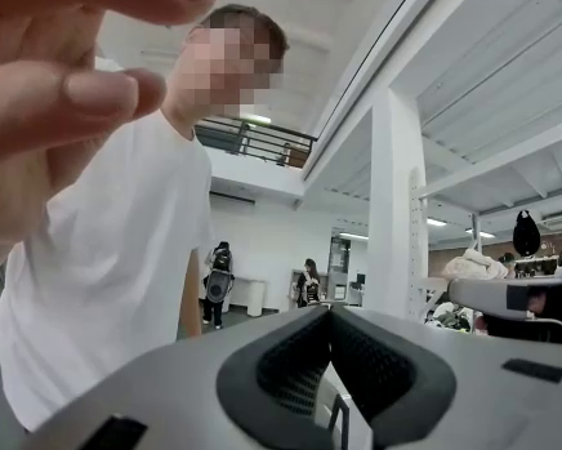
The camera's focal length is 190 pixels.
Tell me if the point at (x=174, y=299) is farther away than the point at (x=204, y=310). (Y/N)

N

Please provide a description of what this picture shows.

The picture shows a bright indoor workspace with white walls and an upper-level railing, where a person in a white T-shirt stands close to the camera with a hand raised, other people are in the background, and dark gripper jaws are visible at the bottom.

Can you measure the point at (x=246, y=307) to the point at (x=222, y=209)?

2.36 m

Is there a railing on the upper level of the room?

Yes, there is.

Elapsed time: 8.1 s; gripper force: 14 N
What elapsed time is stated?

8.1 s

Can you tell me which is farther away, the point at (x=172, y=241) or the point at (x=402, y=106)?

The point at (x=402, y=106)

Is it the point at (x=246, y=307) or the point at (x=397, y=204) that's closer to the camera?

The point at (x=397, y=204)

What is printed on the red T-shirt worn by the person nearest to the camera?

The T-shirt worn by the nearest person is white, not red.

